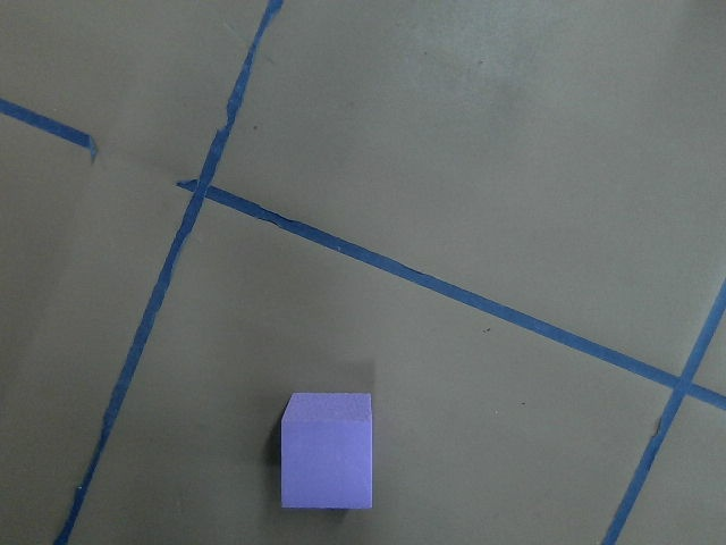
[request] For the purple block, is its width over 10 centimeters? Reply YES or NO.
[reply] NO.
